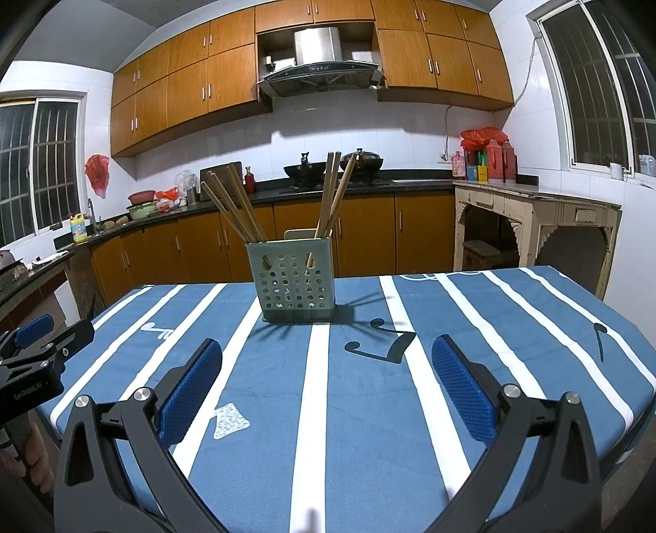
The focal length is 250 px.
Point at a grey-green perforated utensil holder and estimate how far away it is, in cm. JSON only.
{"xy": [297, 293], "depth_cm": 41.0}
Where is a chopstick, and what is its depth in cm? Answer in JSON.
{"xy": [217, 184], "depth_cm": 31.6}
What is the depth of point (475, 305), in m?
0.414
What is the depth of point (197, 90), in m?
1.453
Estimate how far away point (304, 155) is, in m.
1.635
